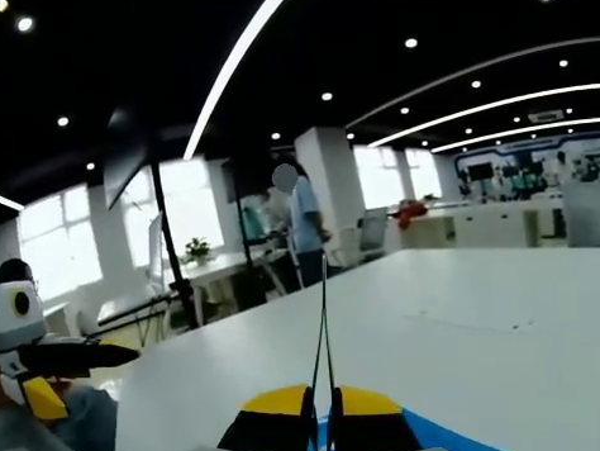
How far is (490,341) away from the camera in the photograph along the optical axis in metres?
0.303

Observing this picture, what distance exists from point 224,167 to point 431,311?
185.8 centimetres

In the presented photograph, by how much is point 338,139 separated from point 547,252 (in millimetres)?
4110

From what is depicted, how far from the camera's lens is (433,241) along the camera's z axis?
2768mm

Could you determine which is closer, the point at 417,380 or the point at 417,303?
the point at 417,380

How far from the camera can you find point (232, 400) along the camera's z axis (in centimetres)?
32.4

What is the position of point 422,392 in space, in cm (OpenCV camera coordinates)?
(14.8, 20.1, 25.5)

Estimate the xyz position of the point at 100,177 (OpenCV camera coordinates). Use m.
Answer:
(-3.362, -0.907, 3.550)

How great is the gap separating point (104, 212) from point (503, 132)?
7.703m

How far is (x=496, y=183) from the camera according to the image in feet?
13.919

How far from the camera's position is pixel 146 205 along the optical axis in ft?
13.249

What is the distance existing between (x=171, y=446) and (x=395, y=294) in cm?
58.6

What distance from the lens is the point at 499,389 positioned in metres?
0.201

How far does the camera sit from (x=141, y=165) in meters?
0.675

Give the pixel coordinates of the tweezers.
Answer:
(322, 323)

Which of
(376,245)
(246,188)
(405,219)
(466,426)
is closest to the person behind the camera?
(466,426)

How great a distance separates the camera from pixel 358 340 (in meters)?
0.444

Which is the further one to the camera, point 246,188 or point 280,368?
point 246,188
